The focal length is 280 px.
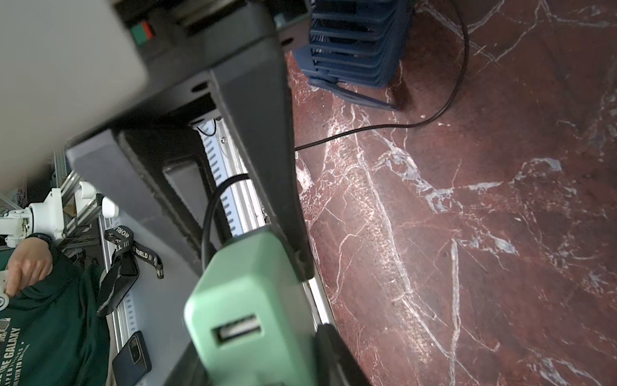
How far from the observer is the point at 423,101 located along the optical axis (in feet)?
0.895

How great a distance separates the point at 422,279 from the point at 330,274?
0.093 metres

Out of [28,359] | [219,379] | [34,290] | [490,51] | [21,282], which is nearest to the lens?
[219,379]

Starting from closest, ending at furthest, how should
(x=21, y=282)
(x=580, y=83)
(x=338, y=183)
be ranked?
(x=580, y=83) < (x=338, y=183) < (x=21, y=282)

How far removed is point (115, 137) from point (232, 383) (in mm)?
71

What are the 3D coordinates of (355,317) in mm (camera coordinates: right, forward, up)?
(46, 316, -120)

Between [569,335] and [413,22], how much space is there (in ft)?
0.839

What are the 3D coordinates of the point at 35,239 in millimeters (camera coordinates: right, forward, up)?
(-772, 694, -125)

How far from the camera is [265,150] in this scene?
0.084 m

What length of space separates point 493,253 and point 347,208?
12.4 cm

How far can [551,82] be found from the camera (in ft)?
0.753

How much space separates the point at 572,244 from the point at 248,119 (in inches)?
9.96

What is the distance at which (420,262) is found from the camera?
28.1 centimetres

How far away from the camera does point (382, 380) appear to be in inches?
11.93

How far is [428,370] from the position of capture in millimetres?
281

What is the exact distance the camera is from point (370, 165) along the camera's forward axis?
30.0cm

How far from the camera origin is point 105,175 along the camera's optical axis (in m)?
0.078

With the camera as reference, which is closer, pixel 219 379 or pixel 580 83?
pixel 219 379

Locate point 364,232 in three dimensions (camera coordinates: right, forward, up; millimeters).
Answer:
(54, 306, -36)

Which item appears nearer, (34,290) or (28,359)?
(28,359)

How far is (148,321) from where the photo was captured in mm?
535

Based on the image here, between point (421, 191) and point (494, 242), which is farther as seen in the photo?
point (421, 191)

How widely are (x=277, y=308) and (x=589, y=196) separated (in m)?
0.249
